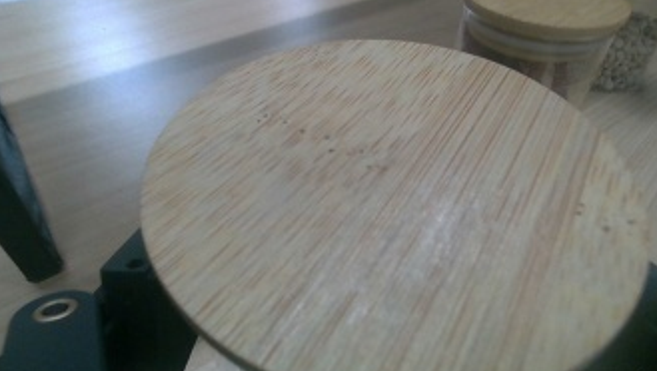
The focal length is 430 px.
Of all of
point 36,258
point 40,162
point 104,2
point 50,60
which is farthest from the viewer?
point 104,2

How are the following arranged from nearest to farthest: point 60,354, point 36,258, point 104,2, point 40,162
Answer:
point 60,354 < point 36,258 < point 40,162 < point 104,2

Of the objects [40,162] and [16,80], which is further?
[16,80]

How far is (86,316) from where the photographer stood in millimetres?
71

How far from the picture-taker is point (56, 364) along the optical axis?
60mm

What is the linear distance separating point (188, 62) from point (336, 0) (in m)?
0.168

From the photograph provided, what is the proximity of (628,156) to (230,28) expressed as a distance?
0.298m

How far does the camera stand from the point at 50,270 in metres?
0.174

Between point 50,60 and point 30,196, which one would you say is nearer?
point 30,196

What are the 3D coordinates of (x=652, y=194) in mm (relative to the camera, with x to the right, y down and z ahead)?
(165, 5, 223)

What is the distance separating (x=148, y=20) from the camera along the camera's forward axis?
36.8 centimetres

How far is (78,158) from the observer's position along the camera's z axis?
232 mm

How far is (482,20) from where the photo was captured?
182mm

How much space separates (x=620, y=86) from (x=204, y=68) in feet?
0.936

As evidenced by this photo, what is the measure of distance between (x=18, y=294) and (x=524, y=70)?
0.229m

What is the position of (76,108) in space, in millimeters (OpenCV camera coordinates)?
(-159, -48, 268)

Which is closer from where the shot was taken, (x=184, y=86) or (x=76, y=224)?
(x=76, y=224)

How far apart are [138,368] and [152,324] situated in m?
0.010

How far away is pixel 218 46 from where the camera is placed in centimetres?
33.5

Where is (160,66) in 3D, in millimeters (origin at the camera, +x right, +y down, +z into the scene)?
(-121, -86, 310)

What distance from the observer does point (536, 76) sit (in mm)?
186

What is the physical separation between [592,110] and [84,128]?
0.315 m

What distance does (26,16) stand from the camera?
0.371m
